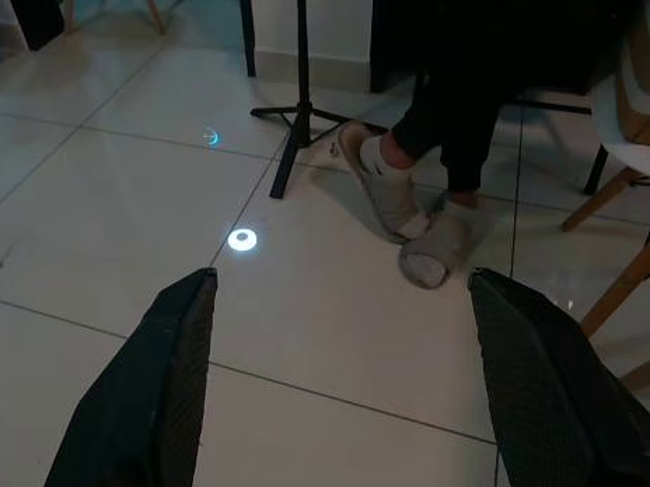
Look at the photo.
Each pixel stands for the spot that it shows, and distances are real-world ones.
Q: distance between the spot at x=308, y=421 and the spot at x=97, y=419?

0.823 meters or so.

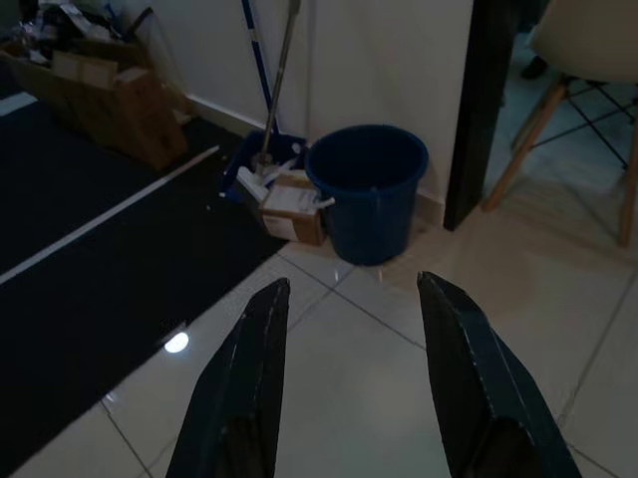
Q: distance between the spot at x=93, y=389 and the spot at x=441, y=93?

0.959 meters or so.

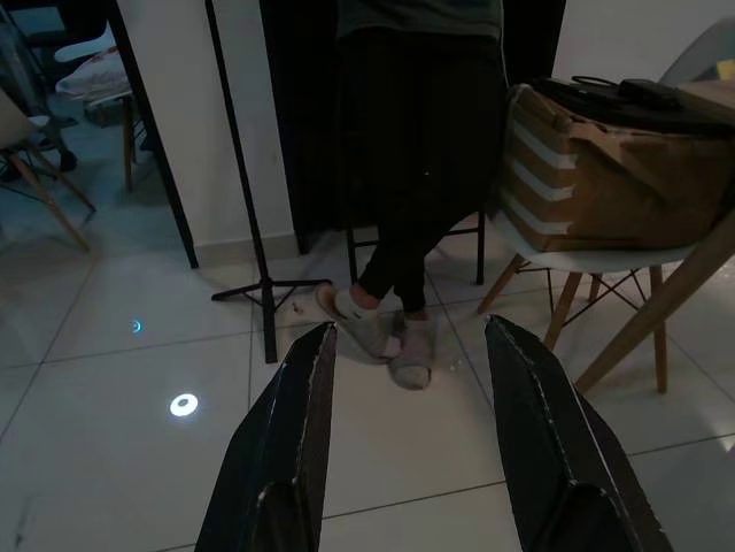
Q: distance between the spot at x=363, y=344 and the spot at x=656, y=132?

0.712 meters or so.

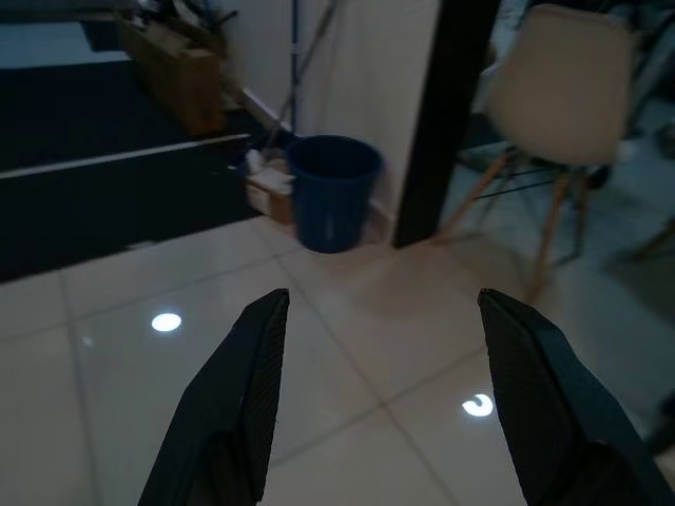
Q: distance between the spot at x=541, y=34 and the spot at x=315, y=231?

0.674 meters or so.

